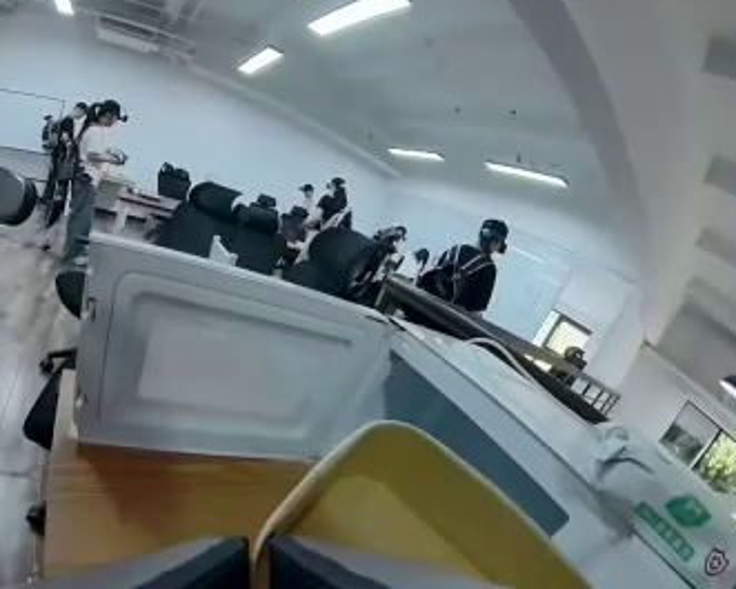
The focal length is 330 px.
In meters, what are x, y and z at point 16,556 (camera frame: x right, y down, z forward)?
(-0.950, 0.712, 0.406)

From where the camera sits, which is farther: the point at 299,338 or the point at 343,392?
the point at 343,392

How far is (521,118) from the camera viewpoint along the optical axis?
453.4cm

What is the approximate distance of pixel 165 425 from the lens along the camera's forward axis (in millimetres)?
328

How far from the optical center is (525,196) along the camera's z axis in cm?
527.9

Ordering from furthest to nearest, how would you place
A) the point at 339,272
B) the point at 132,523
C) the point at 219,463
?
the point at 339,272, the point at 219,463, the point at 132,523

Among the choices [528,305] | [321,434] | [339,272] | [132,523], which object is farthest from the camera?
[528,305]

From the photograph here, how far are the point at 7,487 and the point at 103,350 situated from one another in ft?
3.581

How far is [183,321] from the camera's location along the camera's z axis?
0.303m

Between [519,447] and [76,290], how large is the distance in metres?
1.650

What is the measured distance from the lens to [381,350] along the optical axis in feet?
1.466

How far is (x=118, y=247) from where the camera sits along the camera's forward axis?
0.810 ft

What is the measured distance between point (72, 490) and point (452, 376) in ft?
1.432

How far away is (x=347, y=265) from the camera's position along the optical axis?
79.1cm

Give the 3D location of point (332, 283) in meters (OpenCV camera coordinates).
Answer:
(-0.086, -0.029, 0.846)

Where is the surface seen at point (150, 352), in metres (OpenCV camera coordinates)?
(-0.222, 0.053, 0.293)

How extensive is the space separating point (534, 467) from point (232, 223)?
1724 millimetres

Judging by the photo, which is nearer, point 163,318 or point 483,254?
point 163,318

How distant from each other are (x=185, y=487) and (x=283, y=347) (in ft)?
0.695

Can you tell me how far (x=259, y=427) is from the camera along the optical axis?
407 mm

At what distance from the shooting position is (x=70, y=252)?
2.604 metres

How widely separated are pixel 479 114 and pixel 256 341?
5.604 metres

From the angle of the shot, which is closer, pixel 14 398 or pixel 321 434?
pixel 321 434
